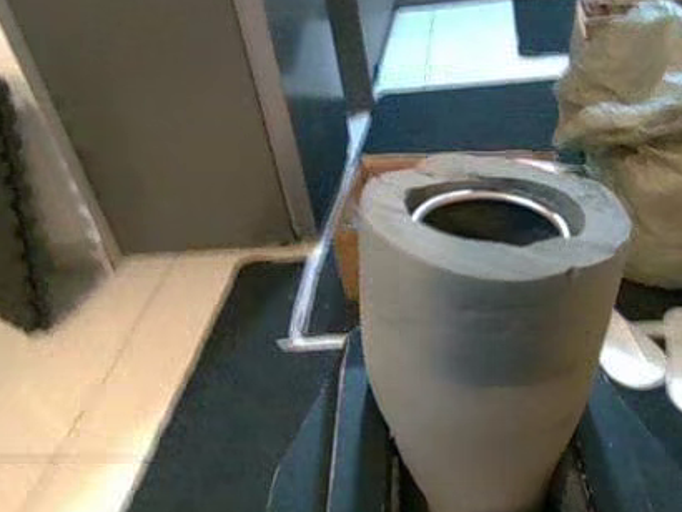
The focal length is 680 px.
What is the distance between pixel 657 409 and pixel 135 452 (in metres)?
0.860

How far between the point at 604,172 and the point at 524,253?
122.1cm

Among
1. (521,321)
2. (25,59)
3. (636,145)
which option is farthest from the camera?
(25,59)

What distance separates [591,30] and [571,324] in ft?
5.484

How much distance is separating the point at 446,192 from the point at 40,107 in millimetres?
1494

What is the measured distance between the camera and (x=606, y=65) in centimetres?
115.3

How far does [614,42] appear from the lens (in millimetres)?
1141

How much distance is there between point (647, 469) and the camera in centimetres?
6.9

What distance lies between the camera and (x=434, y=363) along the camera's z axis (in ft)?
0.206

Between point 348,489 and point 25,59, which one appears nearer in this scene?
point 348,489

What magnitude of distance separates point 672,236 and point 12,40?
127.4 centimetres

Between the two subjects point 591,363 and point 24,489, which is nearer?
point 591,363

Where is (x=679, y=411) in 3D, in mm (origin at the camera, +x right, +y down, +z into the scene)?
(528, 243, 1014)

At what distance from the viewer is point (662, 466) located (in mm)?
71

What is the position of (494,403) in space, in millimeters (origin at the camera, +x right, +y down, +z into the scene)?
(15, 14, 64)

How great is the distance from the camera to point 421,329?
0.062m

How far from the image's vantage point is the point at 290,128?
1.415 metres

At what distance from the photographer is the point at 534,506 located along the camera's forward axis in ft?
0.246

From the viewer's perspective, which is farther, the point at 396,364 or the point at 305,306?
the point at 305,306

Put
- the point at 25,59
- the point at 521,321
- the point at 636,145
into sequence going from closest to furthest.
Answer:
the point at 521,321 → the point at 636,145 → the point at 25,59

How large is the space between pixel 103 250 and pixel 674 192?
121.2cm

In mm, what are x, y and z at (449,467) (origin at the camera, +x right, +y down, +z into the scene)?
(11, 22, 69)

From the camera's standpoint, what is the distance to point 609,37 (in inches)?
44.93
